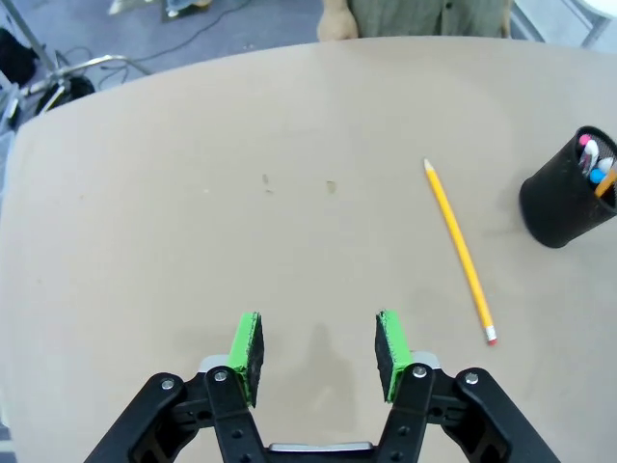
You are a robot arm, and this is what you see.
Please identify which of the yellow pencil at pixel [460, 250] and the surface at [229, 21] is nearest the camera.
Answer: The yellow pencil at pixel [460, 250]
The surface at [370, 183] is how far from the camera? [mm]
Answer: 307 mm
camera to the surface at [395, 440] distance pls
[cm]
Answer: 7.5 cm
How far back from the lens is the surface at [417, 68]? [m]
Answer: 0.354 m
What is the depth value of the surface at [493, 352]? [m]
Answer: 0.260 m
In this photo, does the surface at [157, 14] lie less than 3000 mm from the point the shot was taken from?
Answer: Yes
